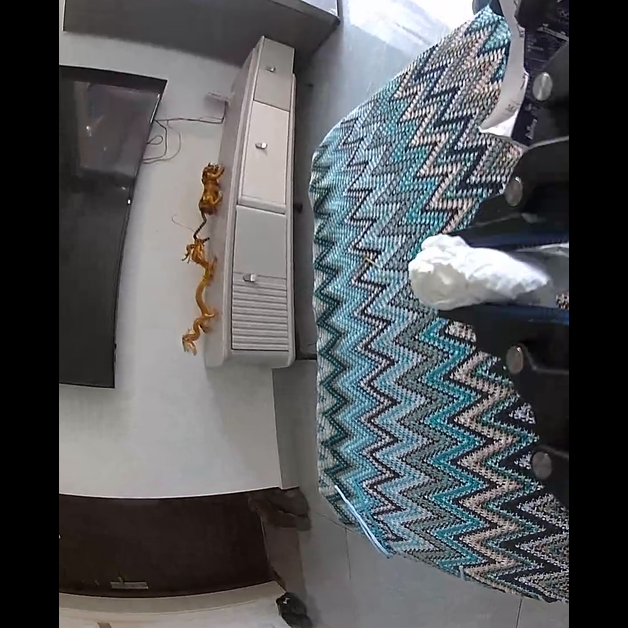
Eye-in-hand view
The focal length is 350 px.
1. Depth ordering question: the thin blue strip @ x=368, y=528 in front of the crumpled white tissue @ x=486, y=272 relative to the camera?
no
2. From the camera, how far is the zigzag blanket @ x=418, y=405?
0.331 m
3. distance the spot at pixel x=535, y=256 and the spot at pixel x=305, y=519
1.727 m
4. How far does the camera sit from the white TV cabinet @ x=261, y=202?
1.411 m
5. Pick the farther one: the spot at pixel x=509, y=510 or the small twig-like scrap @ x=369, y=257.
the small twig-like scrap @ x=369, y=257
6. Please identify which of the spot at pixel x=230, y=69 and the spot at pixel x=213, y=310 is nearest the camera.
the spot at pixel x=213, y=310
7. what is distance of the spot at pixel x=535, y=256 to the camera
0.083 m
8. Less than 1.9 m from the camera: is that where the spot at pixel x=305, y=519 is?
yes
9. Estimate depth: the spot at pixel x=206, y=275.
1.425 m
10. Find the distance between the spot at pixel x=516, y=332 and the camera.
0.075 m
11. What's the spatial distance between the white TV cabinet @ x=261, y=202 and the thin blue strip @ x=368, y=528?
1.310 m
